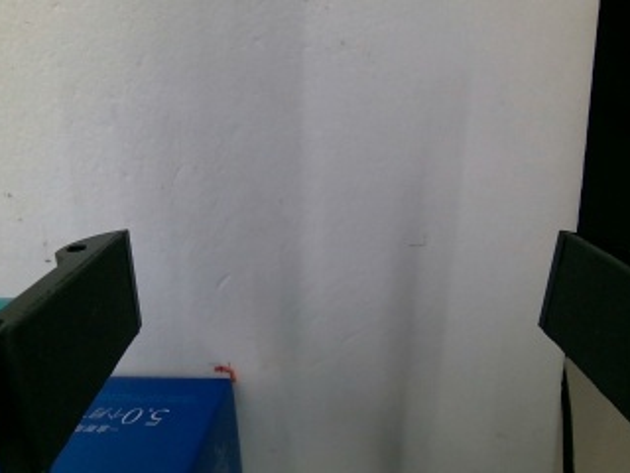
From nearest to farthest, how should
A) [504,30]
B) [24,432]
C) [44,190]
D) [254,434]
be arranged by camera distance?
[24,432]
[504,30]
[44,190]
[254,434]

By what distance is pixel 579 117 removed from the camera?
15.9cm

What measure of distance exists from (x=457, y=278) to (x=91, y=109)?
16.3 centimetres

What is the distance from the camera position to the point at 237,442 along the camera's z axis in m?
0.192

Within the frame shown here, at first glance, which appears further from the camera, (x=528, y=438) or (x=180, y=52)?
(x=528, y=438)

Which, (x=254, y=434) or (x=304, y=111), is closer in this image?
(x=304, y=111)

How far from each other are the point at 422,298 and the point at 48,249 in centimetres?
16.2

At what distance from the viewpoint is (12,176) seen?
17.4 centimetres

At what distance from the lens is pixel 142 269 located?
0.593ft

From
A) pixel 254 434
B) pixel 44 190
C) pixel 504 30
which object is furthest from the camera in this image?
pixel 254 434

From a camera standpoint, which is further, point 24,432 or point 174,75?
point 174,75

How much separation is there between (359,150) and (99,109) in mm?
105

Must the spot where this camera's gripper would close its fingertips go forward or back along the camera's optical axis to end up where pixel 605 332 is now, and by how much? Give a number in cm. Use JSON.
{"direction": "back", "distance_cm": 3.2}

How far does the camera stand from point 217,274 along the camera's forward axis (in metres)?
0.180

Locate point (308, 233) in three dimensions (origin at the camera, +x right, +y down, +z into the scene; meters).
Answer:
(-0.003, -0.001, 0.174)

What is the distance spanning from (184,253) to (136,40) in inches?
3.36

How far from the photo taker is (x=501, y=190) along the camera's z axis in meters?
0.167

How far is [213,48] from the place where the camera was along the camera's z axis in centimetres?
16.0

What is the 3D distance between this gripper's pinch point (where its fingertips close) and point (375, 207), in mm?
63

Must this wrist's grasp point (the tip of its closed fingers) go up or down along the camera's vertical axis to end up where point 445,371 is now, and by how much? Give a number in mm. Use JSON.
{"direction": "down", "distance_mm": 51}

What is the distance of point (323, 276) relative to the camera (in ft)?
0.583

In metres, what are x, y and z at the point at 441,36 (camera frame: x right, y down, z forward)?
(0.046, -0.073, 0.155)

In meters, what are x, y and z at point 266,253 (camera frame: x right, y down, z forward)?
(-0.020, 0.007, 0.176)

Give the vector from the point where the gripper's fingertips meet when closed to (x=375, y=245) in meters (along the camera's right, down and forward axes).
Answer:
(0.018, -0.003, 0.061)

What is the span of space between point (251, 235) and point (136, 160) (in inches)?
2.19

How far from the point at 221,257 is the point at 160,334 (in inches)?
1.83

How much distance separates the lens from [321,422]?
19.3cm
